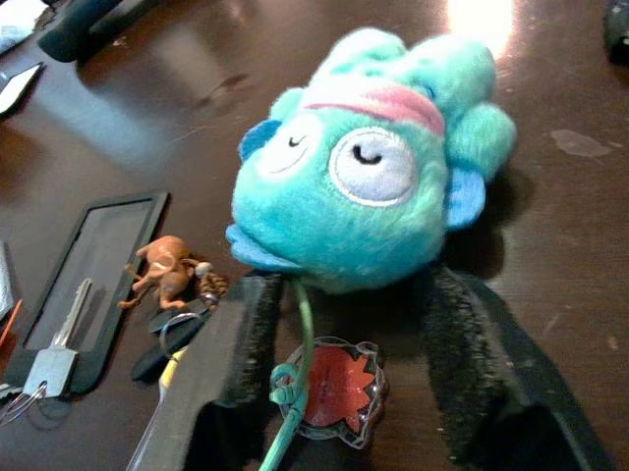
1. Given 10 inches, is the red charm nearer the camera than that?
Yes.
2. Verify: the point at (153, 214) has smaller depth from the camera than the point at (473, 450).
No.
